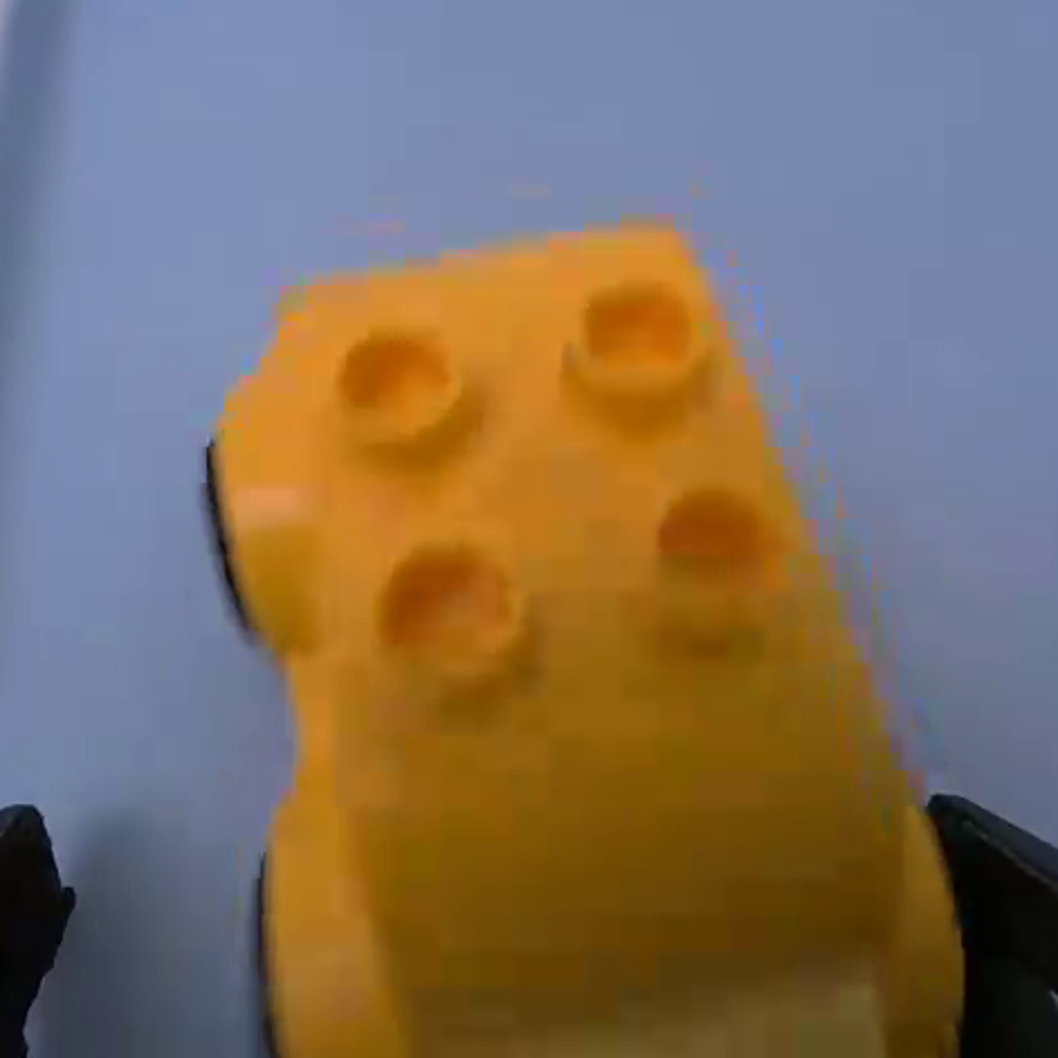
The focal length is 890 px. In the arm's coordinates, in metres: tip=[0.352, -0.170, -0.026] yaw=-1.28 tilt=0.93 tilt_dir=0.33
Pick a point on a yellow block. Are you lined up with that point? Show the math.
Yellow block: at (598, 805)
Going straight down, the gripper lands at: (485, 852)
Offset right in the image ~ 0.010 m
Offset up in the image ~ -0.002 m
Image right, in the arm's axes = (cos(yaw), sin(yaw)) = (cos(-1.28), sin(-1.28)) = (0.287, -0.958)
Image up, in the arm's axes = (-sin(yaw), cos(yaw)) = (0.958, 0.287)
Move = offset right * image right + offset up * image up = 0.010 * (0.287, -0.958) + (-0.002) * (0.958, 0.287) = (0.001, -0.010) m
Target = tip + move = (0.352, -0.170) + (0.001, -0.010) = (0.353, -0.180) m
Length of the move = sqrt(0.001**2 + (-0.010)**2) = 0.010 m
Lined up (within 0.02 m)? 0.010 < 0.02, so yes
